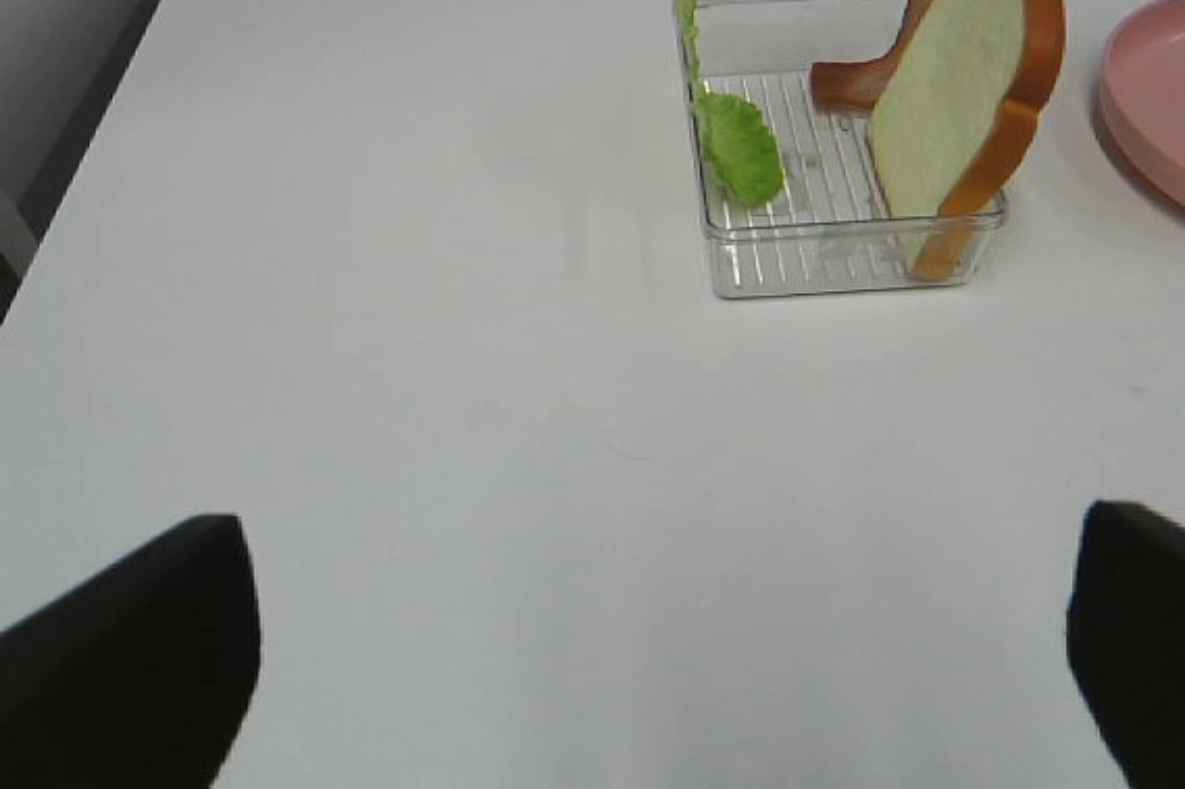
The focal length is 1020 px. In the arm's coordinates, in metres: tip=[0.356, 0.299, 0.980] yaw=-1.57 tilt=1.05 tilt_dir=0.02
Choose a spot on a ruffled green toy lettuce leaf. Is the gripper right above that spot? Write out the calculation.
Ruffled green toy lettuce leaf: pixel (738, 146)
Going straight down, the gripper lands: below the image
Offset right in the image ≈ 0.038 m
Offset up in the image ≈ 0.336 m
Image right, in the arm's axes = (cos(yaw), sin(yaw)) = (cos(-1.57), sin(-1.57)) = (0.001, -1.000)
Image up, in the arm's axes = (-sin(yaw), cos(yaw)) = (1.000, 0.001)
Move = offset right · image right + offset up · image up = 0.038 · (0.001, -1.000) + 0.336 · (1.000, 0.001) = (0.336, -0.038) m
New position = tip + move = (0.356, 0.299) + (0.336, -0.038) = (0.692, 0.261) m
Distance to move = √(0.336² + (-0.038)²) = 0.338 m
Lined up (within 0.02 m)? 0.338 ≥ 0.02, so no
